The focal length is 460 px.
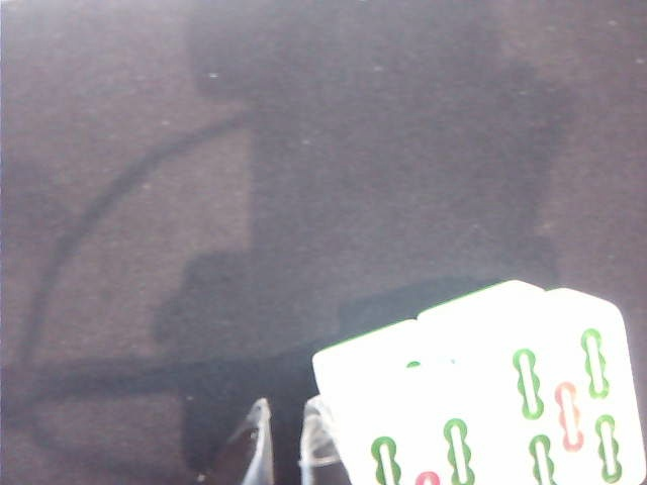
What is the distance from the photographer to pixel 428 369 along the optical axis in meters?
0.10

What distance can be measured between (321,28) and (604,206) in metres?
0.10

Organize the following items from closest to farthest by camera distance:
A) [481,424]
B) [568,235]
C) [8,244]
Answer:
[481,424] < [8,244] < [568,235]

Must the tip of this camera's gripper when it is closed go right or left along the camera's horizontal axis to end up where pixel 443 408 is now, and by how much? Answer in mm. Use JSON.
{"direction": "right", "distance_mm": 33}

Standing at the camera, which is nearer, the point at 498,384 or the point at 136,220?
the point at 498,384

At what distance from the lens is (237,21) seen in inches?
4.84

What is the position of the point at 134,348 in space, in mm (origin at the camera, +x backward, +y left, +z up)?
(-128, 55, -29)

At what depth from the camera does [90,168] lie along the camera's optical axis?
0.401 feet

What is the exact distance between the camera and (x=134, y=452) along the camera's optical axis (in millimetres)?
131

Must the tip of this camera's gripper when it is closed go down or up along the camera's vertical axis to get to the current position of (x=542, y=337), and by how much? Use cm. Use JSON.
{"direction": "up", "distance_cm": 1.8}

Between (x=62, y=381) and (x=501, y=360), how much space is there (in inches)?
4.52

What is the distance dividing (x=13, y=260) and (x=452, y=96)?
128 mm

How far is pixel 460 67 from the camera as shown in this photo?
0.432 ft

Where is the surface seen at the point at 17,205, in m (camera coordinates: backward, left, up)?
(-0.121, 0.082, 0.010)

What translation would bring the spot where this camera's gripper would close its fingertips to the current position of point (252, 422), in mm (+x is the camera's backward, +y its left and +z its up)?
(6, 6, 3)

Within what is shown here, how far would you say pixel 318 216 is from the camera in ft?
0.43

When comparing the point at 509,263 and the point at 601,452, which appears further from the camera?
the point at 509,263

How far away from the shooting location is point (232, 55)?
0.12m

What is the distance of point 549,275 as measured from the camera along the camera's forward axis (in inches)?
5.60

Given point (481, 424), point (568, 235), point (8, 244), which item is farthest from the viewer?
point (568, 235)

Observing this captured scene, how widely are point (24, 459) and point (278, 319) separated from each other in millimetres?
80

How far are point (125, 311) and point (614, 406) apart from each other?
0.401 ft

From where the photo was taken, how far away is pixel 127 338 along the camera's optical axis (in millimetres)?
128

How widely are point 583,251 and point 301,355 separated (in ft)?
0.30

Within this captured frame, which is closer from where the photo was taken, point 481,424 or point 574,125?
point 481,424

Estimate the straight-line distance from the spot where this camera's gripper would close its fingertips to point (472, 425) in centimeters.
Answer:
3.9

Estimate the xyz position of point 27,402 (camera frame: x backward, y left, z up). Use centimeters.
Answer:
(-12.6, 8.4, -4.4)
